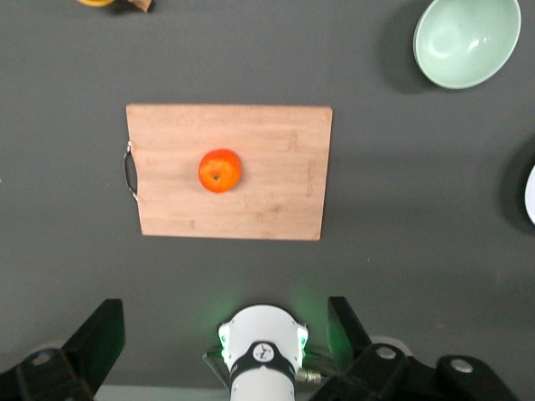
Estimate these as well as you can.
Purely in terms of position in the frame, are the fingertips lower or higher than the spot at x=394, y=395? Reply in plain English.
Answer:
The fingertips are higher in the frame.
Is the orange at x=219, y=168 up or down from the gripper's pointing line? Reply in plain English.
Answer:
To aim directly at the orange at x=219, y=168, the end effector must shift, in its own frame, up.
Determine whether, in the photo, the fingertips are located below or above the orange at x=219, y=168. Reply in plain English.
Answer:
The fingertips appear below the orange at x=219, y=168 in the photo.
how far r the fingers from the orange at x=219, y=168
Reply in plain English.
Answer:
The gap between the jaw tips and the orange at x=219, y=168 is about 386 millimetres.
